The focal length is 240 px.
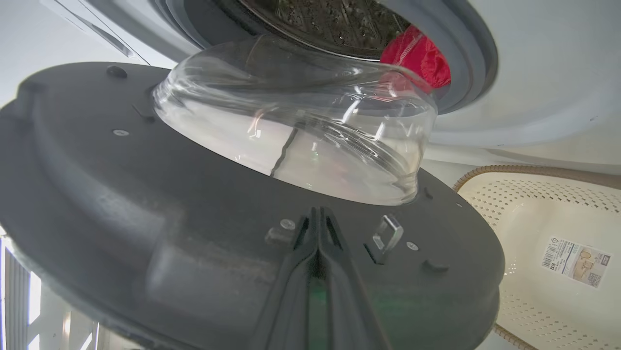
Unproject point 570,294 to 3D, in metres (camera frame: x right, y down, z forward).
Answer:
(0.424, 0.194, 0.359)

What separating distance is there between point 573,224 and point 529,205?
2.97 inches

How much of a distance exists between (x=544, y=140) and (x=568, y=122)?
0.050 m

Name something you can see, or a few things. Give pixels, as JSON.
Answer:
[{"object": "latch hook", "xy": [387, 235]}, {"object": "washing machine door", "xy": [146, 194]}]

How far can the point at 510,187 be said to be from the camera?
1.270 feet

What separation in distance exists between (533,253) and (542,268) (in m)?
0.027

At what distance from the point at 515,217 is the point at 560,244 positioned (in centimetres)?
8.6

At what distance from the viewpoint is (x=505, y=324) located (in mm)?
330

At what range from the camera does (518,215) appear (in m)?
0.407

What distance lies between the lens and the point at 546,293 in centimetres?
38.8

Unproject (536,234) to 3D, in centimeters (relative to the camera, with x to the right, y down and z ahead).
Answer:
(41.5, 10.9, 41.7)

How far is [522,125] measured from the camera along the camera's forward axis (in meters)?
0.229

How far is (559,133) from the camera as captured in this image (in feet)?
0.714

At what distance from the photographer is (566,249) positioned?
0.381 metres

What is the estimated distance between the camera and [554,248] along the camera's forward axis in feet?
1.305
